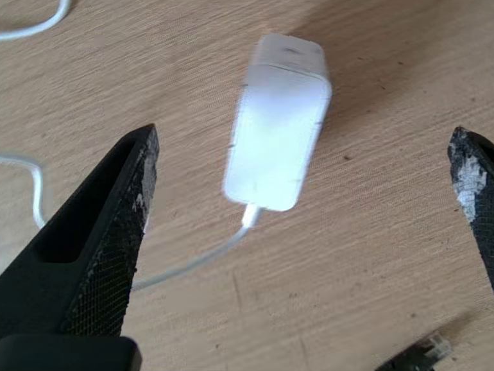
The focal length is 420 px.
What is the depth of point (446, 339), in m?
0.221
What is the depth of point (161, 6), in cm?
18.3
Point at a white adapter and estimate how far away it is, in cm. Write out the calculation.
Location: (287, 87)
Edges: (237, 112), (318, 133)
Span in pixels = sqrt((318 - 237)^2 + (133 - 112)^2) = 84 px
Actual span ≈ 2.8 cm
Depth = focal length * actual span / span in pixels = 420 * 2.8 / 84 = 14.0 cm
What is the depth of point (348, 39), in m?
0.186
